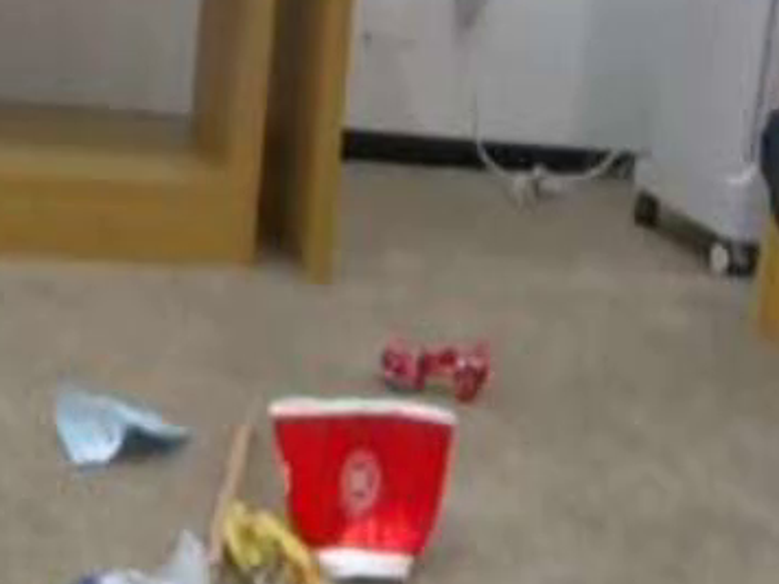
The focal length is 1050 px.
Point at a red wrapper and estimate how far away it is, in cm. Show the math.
Pixel: (366, 464)
Edges: (287, 489), (443, 489)
Apparent size = 443 - 287 = 156 px
Actual size ≈ 13.6 cm
Depth = focal length × actual size / apparent size = 1050 × 13.6 / 156 = 91.5 cm
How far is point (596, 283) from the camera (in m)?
1.671
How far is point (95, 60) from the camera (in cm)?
200.9
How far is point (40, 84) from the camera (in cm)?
198.6
